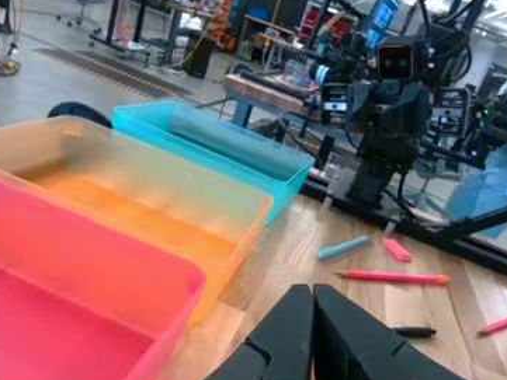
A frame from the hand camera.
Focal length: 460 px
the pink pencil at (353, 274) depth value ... 54.3 cm
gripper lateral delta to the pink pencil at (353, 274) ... Right by 7.9 cm
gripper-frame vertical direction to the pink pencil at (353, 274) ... Down
